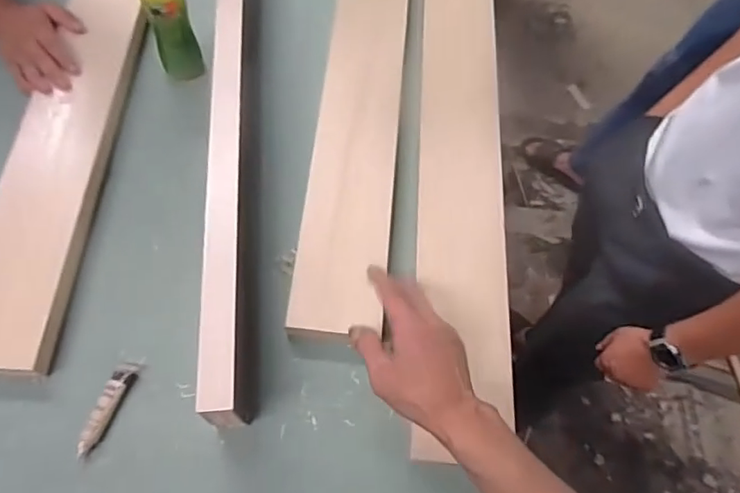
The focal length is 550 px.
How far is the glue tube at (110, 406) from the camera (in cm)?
58.6
